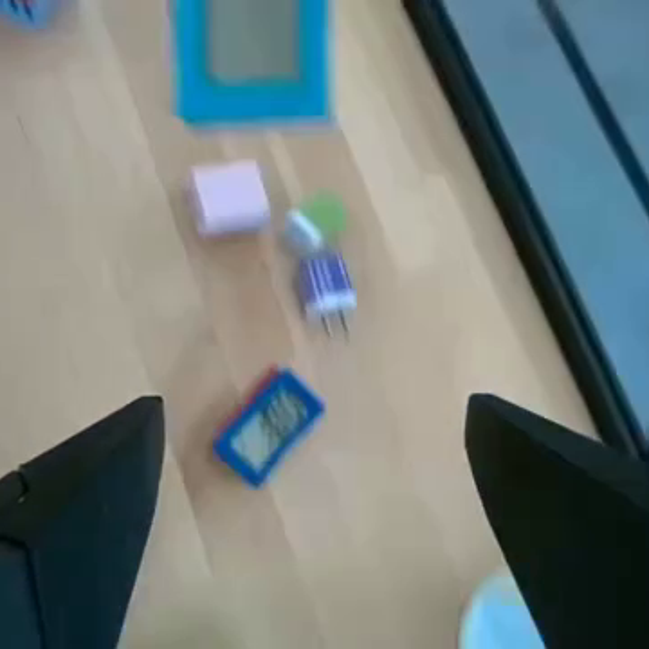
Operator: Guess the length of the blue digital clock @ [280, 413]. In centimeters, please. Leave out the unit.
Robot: 6.3
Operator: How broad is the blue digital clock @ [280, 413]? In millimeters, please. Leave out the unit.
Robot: 35
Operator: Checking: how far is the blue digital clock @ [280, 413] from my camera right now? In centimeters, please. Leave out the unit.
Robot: 33.7
